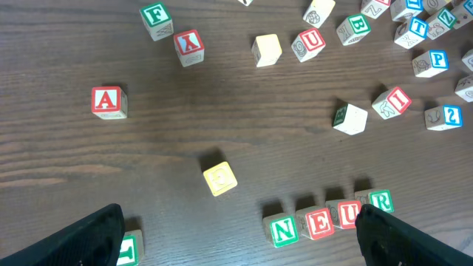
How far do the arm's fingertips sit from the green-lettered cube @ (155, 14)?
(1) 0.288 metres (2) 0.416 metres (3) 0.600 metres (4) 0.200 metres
1

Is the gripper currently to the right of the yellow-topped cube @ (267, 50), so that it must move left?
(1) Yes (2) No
2

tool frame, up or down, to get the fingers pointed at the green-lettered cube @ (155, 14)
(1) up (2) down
1

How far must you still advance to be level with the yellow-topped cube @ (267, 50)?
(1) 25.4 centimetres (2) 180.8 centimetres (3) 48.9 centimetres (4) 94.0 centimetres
1

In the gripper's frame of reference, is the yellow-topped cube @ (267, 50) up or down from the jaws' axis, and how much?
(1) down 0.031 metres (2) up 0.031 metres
2

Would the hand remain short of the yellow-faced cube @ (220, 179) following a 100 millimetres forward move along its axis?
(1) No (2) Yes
2

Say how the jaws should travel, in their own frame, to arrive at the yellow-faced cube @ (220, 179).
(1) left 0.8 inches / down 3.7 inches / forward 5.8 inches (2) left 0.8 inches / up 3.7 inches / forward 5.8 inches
1

